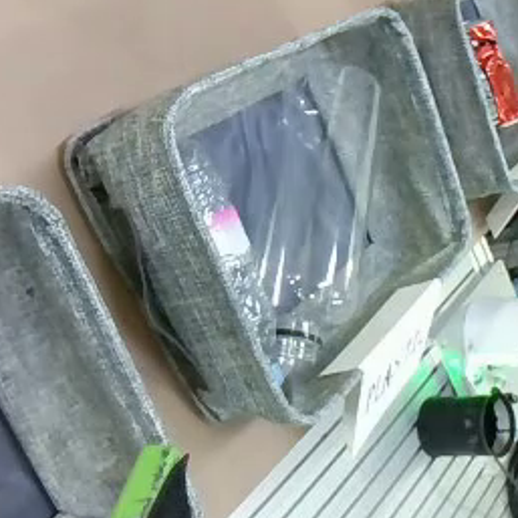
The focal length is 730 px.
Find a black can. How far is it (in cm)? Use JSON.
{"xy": [454, 424], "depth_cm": 90.1}
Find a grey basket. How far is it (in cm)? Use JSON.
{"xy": [123, 166], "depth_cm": 40.7}
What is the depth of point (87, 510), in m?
0.40
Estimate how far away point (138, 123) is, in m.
0.40
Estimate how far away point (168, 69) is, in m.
0.52
